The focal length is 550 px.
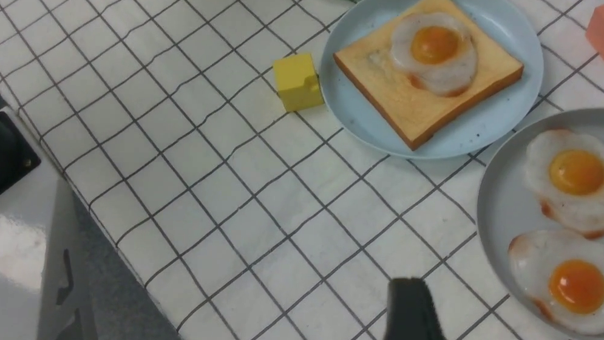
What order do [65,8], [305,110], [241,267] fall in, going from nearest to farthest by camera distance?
[241,267] < [305,110] < [65,8]

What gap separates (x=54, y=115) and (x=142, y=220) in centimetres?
16.0

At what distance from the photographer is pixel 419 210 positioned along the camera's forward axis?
17.20 inches

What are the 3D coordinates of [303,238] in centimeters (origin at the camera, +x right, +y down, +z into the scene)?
(0.1, 5.6, 44.5)

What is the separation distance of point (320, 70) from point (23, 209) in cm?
30.5

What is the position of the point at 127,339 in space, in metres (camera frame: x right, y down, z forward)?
(-0.374, 0.365, 1.183)

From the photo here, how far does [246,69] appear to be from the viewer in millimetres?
533

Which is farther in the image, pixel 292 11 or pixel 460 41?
pixel 292 11

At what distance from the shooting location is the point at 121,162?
20.20 inches

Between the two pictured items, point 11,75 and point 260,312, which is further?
point 11,75

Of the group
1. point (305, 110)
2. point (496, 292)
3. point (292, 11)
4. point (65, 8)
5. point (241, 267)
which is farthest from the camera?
point (65, 8)

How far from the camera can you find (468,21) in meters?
0.49

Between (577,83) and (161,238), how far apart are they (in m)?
0.37

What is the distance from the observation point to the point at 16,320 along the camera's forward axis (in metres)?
0.50

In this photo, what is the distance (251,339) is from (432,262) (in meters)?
0.15

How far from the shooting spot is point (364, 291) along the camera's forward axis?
41.7 centimetres

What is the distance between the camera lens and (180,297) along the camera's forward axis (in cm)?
44.4

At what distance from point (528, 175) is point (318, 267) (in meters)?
0.18

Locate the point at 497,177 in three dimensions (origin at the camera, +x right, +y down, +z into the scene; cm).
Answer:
(15.3, 0.6, 43.0)

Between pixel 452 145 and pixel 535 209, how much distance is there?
83 millimetres

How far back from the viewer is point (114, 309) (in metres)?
1.22

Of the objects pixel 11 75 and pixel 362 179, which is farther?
pixel 11 75

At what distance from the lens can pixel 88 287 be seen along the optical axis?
0.59m
